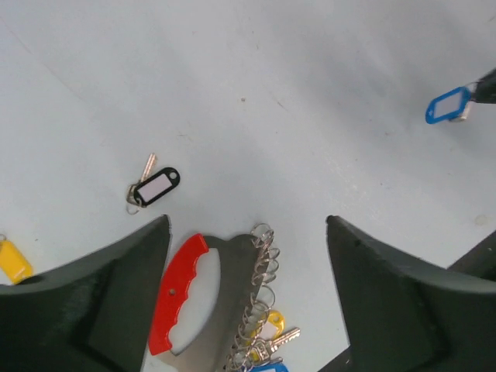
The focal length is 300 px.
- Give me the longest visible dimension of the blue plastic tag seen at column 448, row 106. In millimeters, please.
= 36
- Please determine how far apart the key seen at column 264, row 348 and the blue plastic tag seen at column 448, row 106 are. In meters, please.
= 0.252
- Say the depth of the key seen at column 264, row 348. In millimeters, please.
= 274
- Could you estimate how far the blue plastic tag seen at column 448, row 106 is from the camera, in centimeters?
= 22.4
